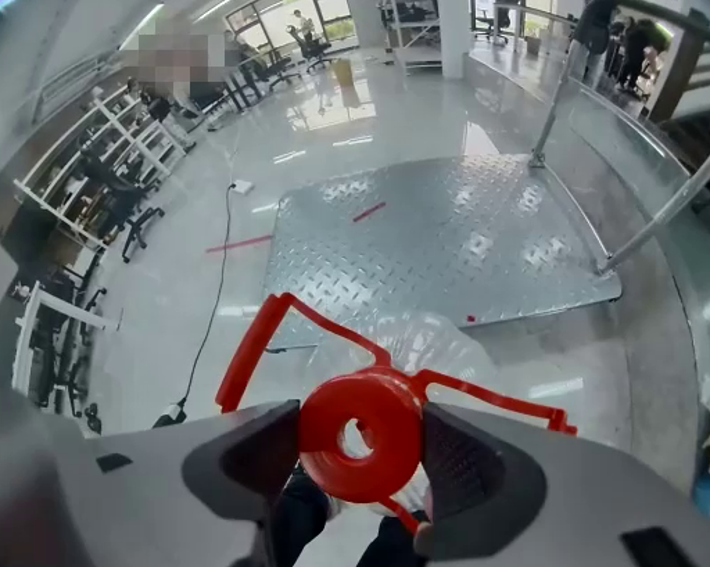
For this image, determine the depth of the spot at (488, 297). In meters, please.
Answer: 0.455
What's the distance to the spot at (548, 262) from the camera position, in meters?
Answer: 0.446
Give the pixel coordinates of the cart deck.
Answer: (438, 241)
